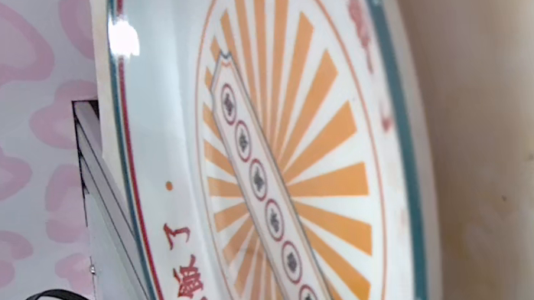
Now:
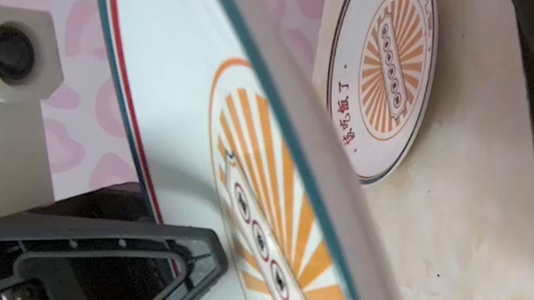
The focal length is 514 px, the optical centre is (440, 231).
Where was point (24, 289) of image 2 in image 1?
moved
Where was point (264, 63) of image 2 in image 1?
moved
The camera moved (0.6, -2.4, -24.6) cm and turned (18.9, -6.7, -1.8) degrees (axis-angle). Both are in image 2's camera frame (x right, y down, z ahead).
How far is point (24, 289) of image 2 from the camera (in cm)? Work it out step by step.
In image 1: it moved, so can't triangulate
Depth by eye ≈ 17.6 cm
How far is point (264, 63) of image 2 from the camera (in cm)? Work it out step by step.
In image 1: it moved, so can't triangulate
Depth by eye ≈ 6.7 cm
